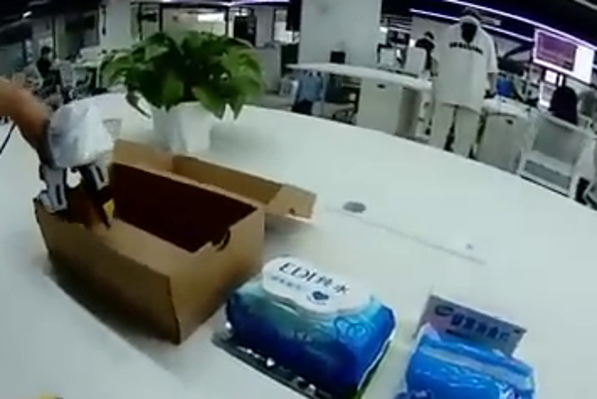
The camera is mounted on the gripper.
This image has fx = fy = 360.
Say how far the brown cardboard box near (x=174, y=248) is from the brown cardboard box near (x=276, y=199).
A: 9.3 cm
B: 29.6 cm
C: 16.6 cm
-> C
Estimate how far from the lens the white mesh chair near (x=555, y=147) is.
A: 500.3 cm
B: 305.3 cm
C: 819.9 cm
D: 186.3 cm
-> D
